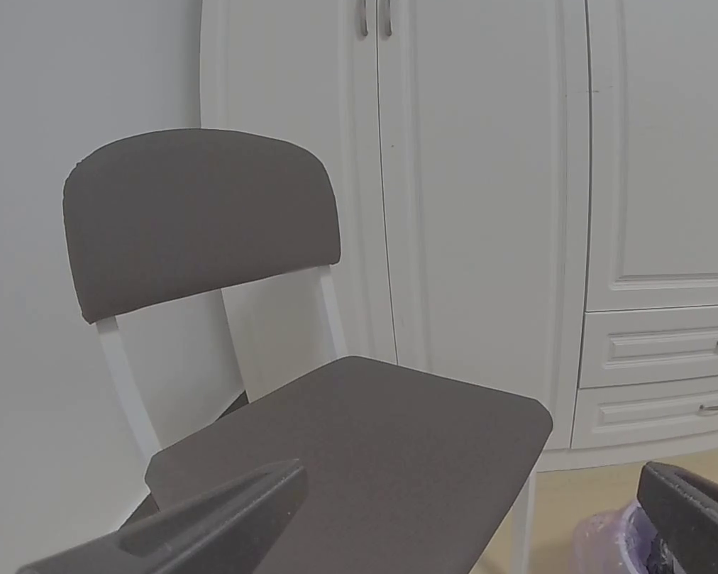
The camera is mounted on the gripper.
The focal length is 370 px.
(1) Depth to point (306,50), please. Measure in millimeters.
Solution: Around 663 mm.
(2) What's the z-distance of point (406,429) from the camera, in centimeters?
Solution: Around 40.9 cm.
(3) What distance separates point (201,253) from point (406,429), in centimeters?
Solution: Around 32.7 cm.
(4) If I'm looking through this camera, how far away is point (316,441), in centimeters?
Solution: Around 41.3 cm.
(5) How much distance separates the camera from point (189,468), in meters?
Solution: Around 0.391 m.
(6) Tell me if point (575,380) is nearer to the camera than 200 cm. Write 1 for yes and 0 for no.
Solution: 1
